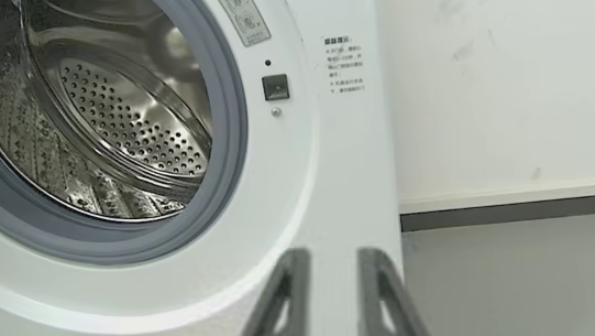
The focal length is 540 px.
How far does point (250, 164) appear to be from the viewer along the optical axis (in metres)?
0.533

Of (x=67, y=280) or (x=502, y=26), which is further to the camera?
(x=502, y=26)

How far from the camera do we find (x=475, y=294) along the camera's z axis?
0.937 meters

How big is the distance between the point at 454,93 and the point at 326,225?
629 millimetres

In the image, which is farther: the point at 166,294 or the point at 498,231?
the point at 498,231

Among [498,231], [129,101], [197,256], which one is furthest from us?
[498,231]

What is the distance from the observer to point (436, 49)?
1.029m

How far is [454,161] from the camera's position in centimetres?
110.5

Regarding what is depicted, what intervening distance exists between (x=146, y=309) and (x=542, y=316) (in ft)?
2.061

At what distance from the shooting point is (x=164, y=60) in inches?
35.34

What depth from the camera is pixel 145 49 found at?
0.896 metres

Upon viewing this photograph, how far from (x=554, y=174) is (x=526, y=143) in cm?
9.4

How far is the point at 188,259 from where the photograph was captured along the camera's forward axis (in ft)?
1.904

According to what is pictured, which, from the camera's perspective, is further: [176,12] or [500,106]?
[500,106]

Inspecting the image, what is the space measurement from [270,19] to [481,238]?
2.623 ft

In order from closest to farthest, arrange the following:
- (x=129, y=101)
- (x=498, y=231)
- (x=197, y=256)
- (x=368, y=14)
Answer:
(x=368, y=14)
(x=197, y=256)
(x=129, y=101)
(x=498, y=231)

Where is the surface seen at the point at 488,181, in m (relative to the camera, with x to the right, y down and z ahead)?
(0.396, 0.026, 1.113)

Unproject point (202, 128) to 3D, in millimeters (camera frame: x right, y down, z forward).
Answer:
(-155, -64, 918)

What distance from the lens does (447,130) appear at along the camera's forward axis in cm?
108.4

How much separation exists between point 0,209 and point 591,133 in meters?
1.007

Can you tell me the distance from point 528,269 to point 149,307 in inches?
27.65

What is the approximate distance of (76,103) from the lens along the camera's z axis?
93.9 centimetres

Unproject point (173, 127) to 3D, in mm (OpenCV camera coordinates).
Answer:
(-206, -67, 934)
